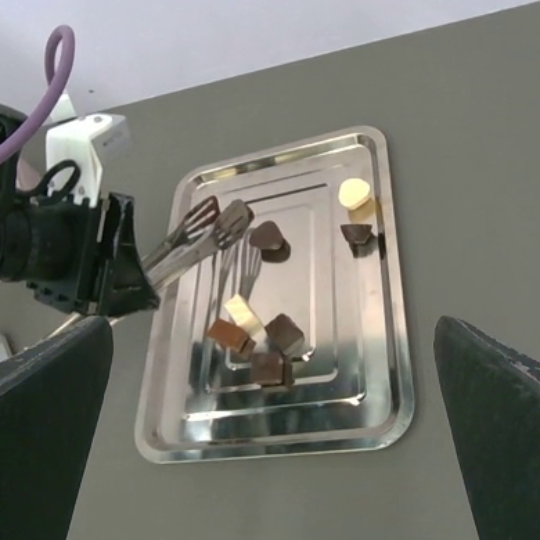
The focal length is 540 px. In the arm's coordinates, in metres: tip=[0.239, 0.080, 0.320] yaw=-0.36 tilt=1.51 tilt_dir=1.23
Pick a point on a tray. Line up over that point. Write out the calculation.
Tray: pixel (348, 402)
Going straight down, the gripper lands at: (436, 524)
Gap right in the picture: about -0.056 m
Gap up in the picture: about 0.097 m
Picture right, in the arm's axes = (cos(yaw), sin(yaw)) = (cos(-0.36), sin(-0.36)) = (0.936, -0.352)
Picture up, in the arm's axes = (-sin(yaw), cos(yaw)) = (0.352, 0.936)
Move = gap right * picture right + gap up * picture up = -0.056 * (0.936, -0.352) + 0.097 * (0.352, 0.936) = (-0.018, 0.111) m
Target = tip + move = (0.239, 0.080) + (-0.018, 0.111) = (0.221, 0.191) m
Length of the move = sqrt((-0.018)^2 + 0.111^2) = 0.112 m
Lined up to begin with (within 0.02 m)? 0.112 >= 0.02, so no
